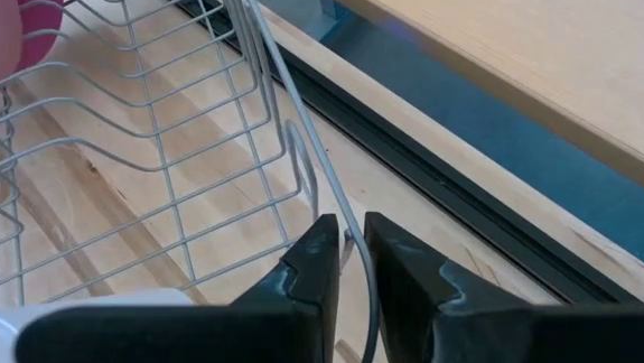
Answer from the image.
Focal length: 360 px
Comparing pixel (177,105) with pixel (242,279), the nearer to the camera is pixel (242,279).
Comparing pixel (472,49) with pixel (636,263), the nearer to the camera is pixel (636,263).
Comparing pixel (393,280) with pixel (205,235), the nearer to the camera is pixel (393,280).
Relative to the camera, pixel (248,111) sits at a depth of 26.6 cm.
